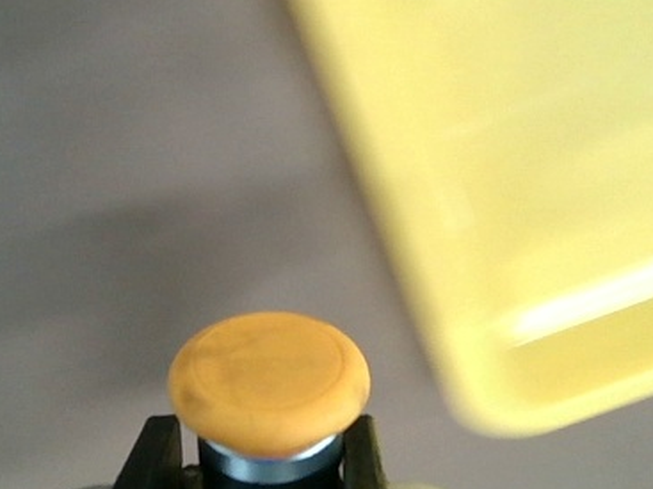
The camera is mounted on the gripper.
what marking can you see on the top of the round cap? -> a faint circular ring
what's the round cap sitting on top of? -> a dark cylinder with a shiny metallic band
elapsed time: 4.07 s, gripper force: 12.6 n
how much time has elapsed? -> 4.07 s
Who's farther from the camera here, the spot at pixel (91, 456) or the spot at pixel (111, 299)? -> The spot at pixel (91, 456).
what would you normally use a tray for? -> it's used for holding or carrying things.
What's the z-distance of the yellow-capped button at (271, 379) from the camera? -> Approx. 5.3 inches.
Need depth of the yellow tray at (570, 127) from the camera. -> Approx. 9.6 inches.
